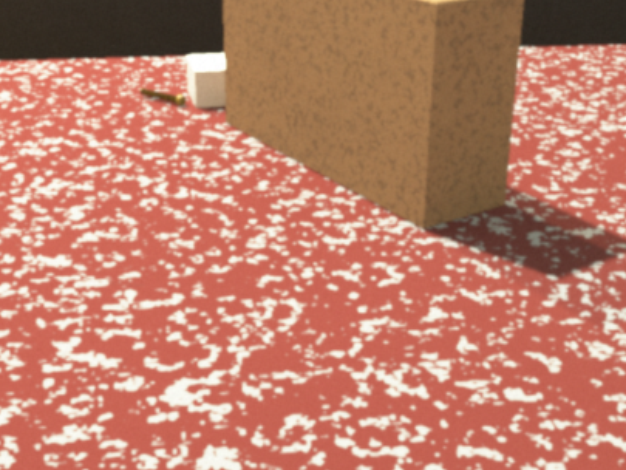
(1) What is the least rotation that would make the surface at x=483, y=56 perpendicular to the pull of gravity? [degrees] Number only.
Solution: 90
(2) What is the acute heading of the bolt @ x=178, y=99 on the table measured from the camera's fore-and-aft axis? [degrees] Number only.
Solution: 57
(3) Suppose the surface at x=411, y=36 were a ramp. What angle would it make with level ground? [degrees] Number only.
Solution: 90
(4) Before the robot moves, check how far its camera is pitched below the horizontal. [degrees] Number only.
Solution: 25
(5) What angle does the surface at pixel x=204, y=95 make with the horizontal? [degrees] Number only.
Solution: 90
